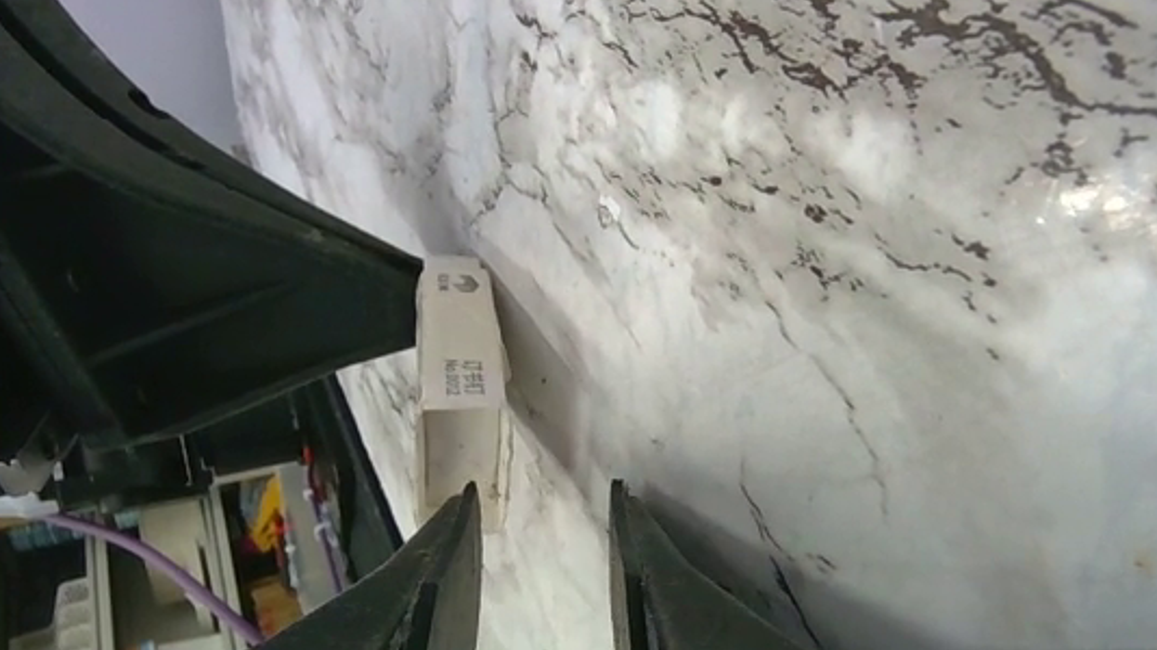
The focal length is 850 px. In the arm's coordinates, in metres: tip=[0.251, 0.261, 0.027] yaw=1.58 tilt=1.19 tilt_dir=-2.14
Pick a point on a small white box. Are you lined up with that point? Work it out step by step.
Small white box: pixel (460, 430)
Where the gripper would land if lowered vertically: (618, 497)
Error right in the image ≈ -0.023 m
Error up in the image ≈ 0.009 m
Image right, in the arm's axes = (cos(yaw), sin(yaw)) = (cos(1.58), sin(1.58)) = (-0.009, 1.000)
Image up, in the arm's axes = (-sin(yaw), cos(yaw)) = (-1.000, -0.009)
Move = error right · image right + error up · image up = -0.023 · (-0.009, 1.000) + 0.009 · (-1.000, -0.009) = (-0.009, -0.023) m
Target = tip + move = (0.251, 0.261) + (-0.009, -0.023) = (0.242, 0.238) m
Distance to move = √((-0.009)² + (-0.023)²) = 0.025 m
Lined up (within 0.02 m)? 0.025 ≥ 0.02, so no
